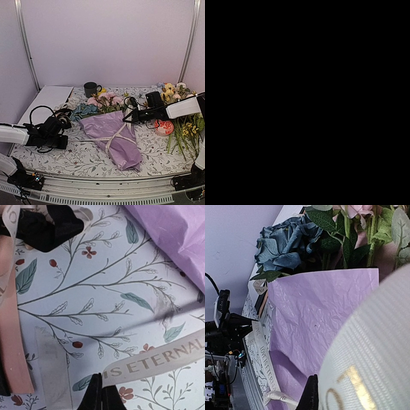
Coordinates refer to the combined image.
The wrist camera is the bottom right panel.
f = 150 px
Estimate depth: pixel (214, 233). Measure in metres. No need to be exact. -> 0.52
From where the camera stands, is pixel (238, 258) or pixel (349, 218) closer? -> pixel (349, 218)
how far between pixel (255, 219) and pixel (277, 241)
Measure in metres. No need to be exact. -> 0.52
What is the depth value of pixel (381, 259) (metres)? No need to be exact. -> 0.15
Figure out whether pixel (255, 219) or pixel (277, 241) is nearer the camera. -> pixel (277, 241)
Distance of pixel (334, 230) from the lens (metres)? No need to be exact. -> 0.16
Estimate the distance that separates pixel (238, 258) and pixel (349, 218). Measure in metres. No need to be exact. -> 0.63
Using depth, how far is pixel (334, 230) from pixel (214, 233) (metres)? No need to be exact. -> 0.63
